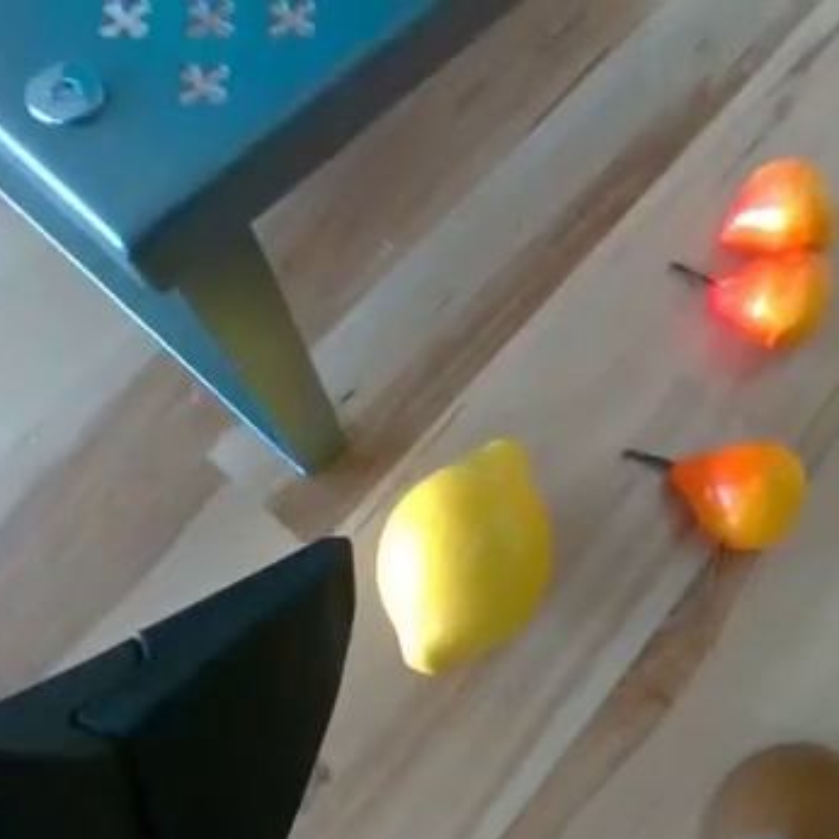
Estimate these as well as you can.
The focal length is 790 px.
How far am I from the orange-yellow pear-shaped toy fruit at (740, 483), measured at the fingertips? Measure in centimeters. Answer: 11.1
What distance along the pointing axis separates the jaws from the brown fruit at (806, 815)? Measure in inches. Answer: 1.9
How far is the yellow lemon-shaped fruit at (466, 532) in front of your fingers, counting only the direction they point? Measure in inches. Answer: 2.9
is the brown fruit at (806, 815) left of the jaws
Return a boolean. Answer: False
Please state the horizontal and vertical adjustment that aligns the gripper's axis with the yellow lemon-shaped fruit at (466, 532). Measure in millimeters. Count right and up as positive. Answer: (-27, -29)
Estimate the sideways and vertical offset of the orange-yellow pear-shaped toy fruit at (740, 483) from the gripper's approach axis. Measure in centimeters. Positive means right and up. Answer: (4.5, -2.7)
